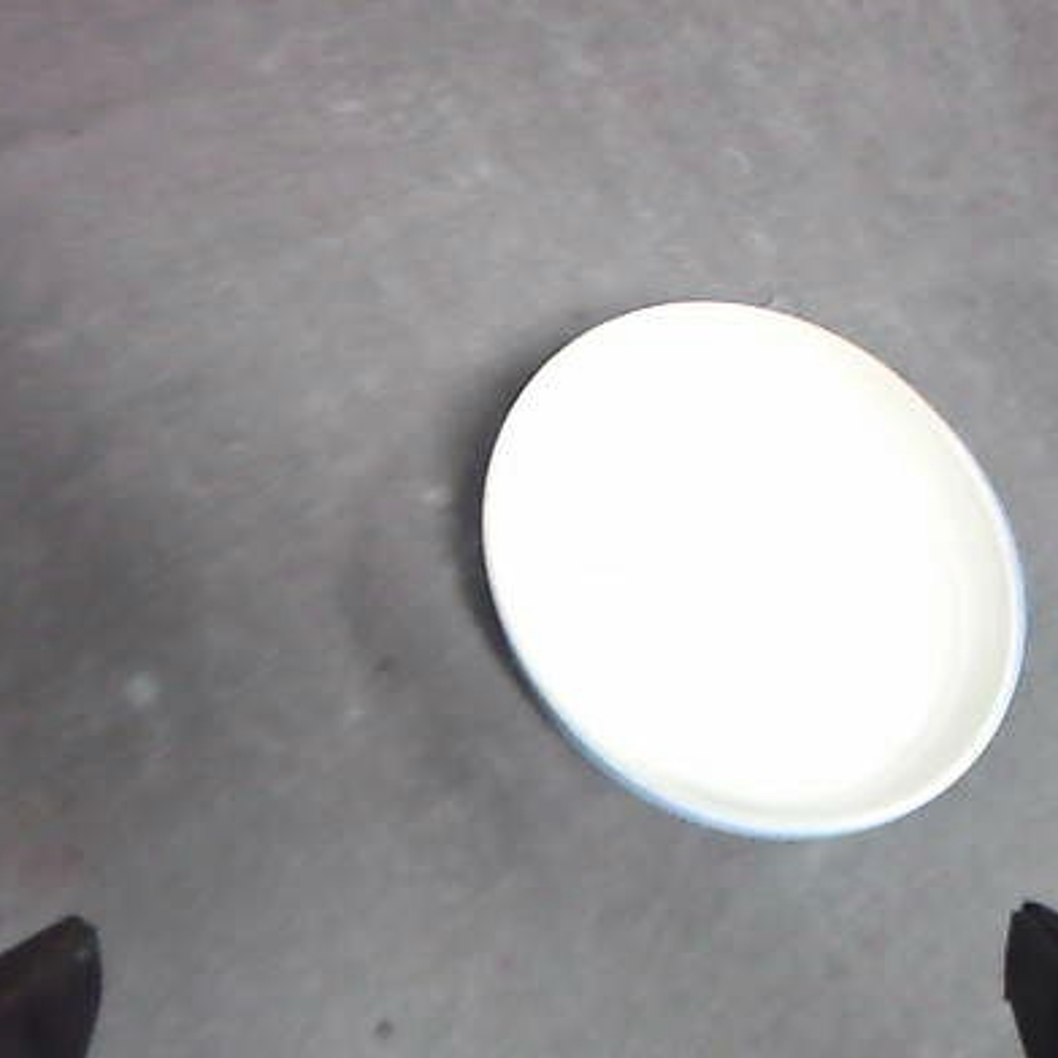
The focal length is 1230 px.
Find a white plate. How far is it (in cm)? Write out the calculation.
Location: (750, 561)
Edges: (545, 366), (956, 778)
Apparent span = √((956 − 545)² + (778 − 366)²) = 582 px
Physical span ≈ 20.3 cm
Distance = focal length × physical span ÷ apparent span = 1230 × 20.3 ÷ 582 = 42.9 cm
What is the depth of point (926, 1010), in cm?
42.6
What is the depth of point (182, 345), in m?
0.453
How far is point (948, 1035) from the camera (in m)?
0.424
